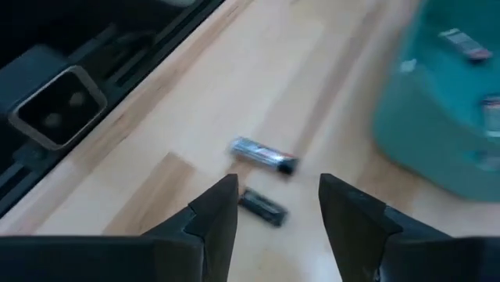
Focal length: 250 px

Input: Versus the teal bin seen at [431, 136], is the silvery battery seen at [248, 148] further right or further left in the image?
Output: left
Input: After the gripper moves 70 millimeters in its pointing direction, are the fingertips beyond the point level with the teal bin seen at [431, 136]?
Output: yes
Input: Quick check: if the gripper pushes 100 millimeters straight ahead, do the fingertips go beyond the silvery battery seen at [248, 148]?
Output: yes
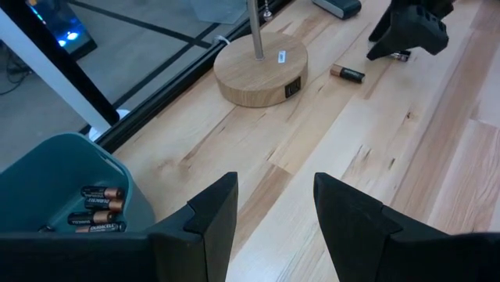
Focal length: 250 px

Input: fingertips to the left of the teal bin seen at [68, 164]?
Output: no
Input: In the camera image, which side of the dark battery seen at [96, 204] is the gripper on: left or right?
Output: right
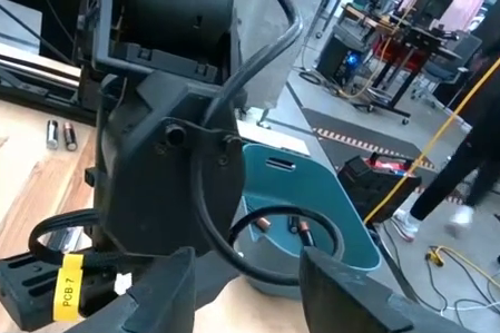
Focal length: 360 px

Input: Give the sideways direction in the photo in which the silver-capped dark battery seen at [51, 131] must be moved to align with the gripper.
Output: right
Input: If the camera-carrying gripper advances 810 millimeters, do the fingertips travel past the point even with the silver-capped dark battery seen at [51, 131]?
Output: yes
